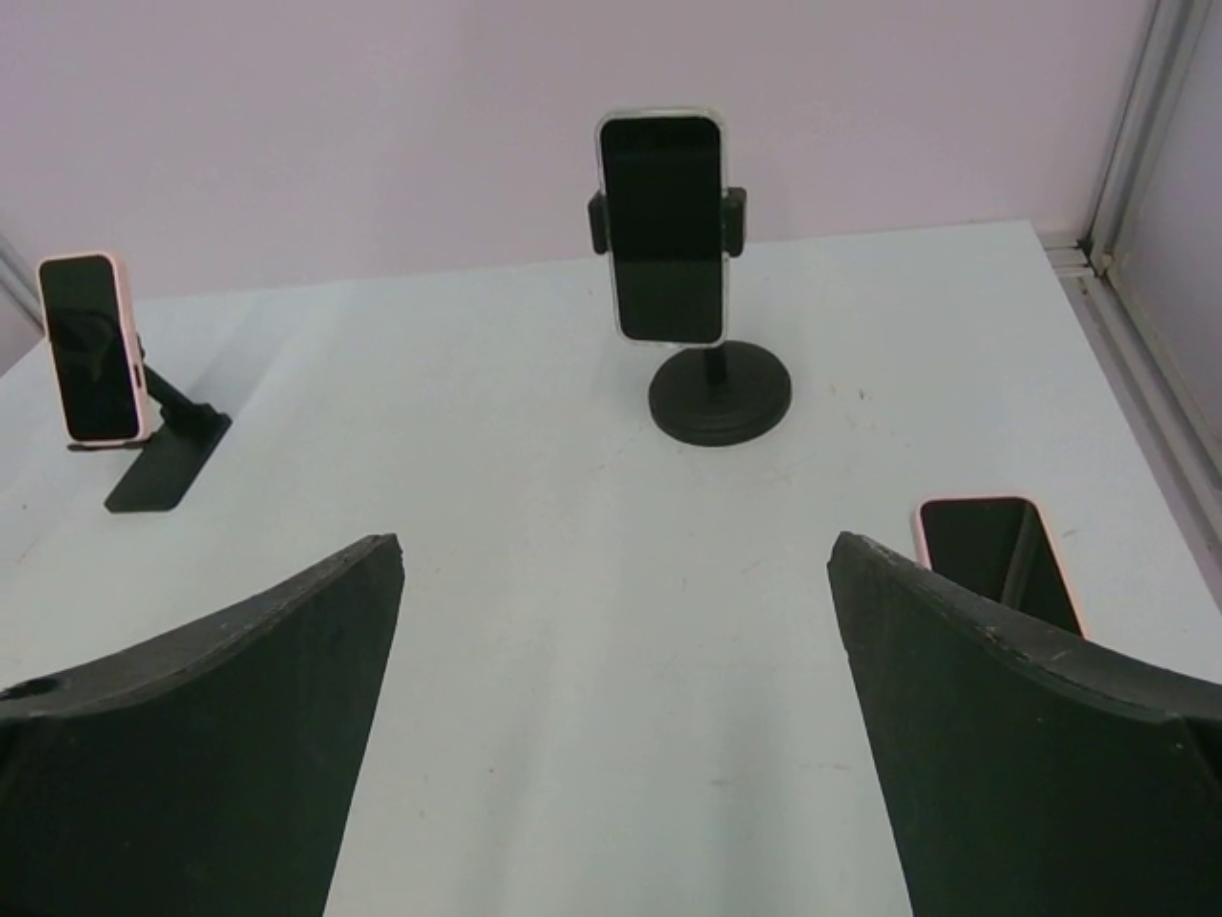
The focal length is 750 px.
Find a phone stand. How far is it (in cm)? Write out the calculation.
Pixel: (176, 453)
Opposite edges: (115, 512), (185, 398)
Span in pixels = √((185 - 115)² + (512 - 398)²) = 134 px
Physical span ≈ 11.5 cm
Distance from the camera = focal length · physical span / span in pixels = 750 · 11.5 / 134 = 64.4 cm
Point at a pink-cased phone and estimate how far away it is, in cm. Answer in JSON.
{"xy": [111, 258], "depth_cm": 57.0}
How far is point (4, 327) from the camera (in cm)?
89.0
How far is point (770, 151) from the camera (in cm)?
67.0
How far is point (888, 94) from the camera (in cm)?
62.1
